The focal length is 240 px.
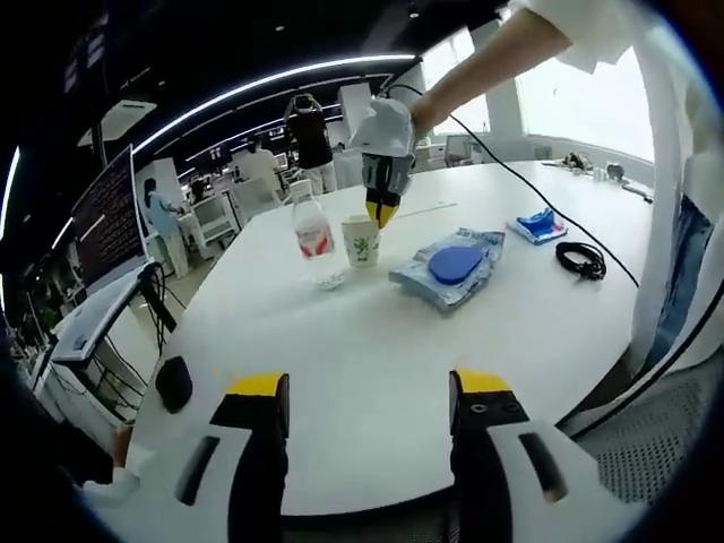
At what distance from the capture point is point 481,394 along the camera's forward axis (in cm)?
8.2

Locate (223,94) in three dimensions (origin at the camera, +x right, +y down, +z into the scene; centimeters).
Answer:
(-245.5, -293.0, 262.1)

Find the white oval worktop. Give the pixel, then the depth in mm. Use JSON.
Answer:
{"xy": [372, 351], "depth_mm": 263}

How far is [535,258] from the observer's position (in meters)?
0.342

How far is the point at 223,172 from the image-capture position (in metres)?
2.841

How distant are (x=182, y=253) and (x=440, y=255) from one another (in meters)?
3.731

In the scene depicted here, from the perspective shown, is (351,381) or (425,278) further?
(425,278)

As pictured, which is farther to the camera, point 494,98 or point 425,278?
point 494,98

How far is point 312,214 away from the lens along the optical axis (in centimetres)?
33.7

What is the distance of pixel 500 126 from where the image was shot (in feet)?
7.928

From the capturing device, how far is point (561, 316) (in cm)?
22.7

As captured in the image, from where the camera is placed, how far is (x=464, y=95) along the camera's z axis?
0.825ft

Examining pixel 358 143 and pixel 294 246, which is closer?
pixel 358 143

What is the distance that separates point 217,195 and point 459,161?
312.0 centimetres

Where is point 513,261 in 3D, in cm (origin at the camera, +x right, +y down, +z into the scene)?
(24.1, -1.2, 35.0)

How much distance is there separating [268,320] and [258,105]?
608.6 cm

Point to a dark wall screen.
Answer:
[108,215]

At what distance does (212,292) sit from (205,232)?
8.590 ft

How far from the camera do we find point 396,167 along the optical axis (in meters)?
0.318
